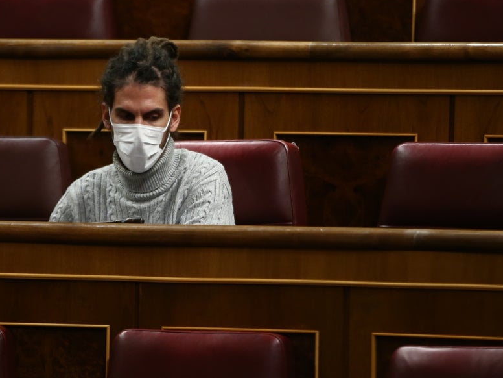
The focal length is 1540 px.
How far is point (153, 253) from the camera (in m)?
3.293
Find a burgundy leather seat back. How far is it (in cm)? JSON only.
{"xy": [471, 188], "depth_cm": 385.2}
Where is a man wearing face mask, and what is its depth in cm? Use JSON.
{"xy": [147, 151], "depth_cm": 369.5}
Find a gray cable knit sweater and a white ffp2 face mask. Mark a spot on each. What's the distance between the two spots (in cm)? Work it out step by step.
Gray cable knit sweater: pixel (151, 192), depth ≈ 375.9 cm
White ffp2 face mask: pixel (139, 143), depth ≈ 369.3 cm
Gap in the image plane ≈ 12.1 cm
Depth gap = 375.9 - 369.3 = 6.6 cm
Total distance = √(gap in the image plane² + depth gap²) = √(12.1² + 6.6²) = 13.8 cm
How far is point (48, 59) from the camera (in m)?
4.295
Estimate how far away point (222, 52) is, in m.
4.236
